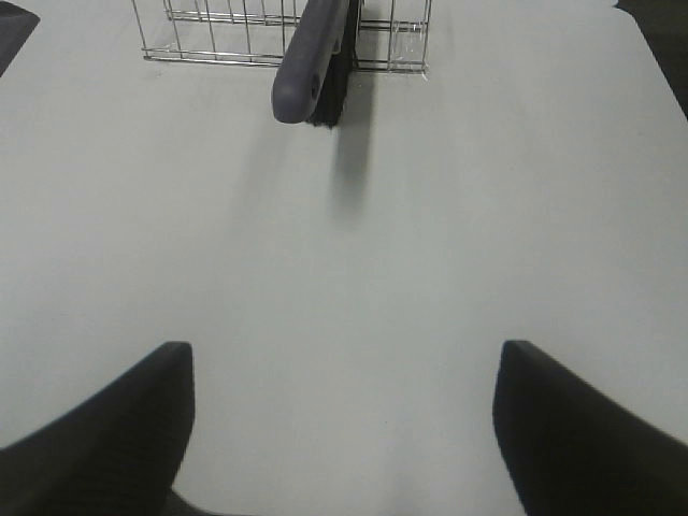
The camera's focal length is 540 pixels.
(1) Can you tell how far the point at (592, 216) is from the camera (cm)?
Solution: roughly 45.5 cm
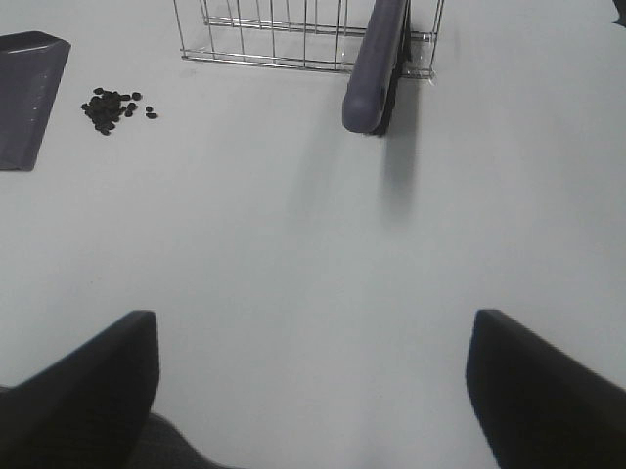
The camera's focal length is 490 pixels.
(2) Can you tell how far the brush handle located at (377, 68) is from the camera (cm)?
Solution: roughly 35.7 cm
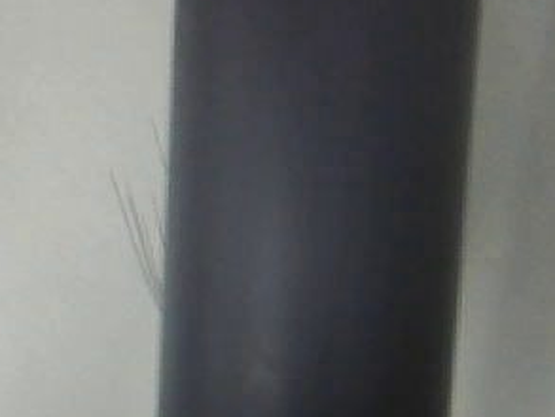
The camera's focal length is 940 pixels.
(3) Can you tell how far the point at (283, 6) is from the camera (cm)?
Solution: roughly 8.7 cm
